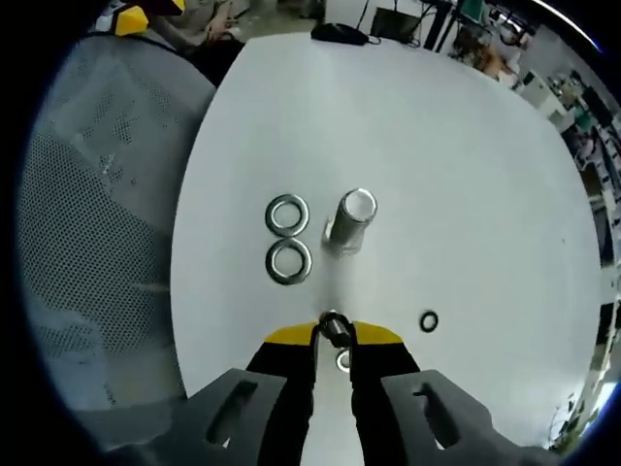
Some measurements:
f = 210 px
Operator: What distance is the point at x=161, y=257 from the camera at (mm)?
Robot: 170
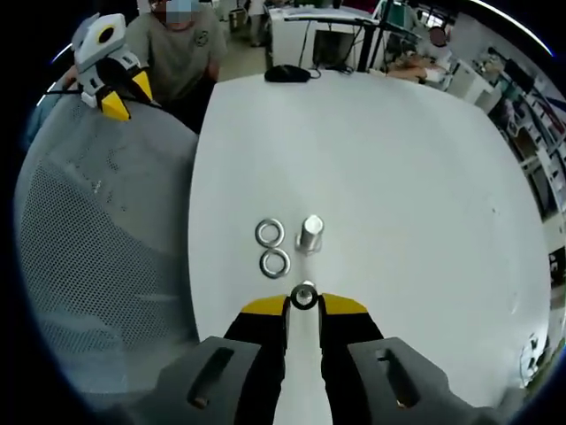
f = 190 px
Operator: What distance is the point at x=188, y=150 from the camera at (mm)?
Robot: 289
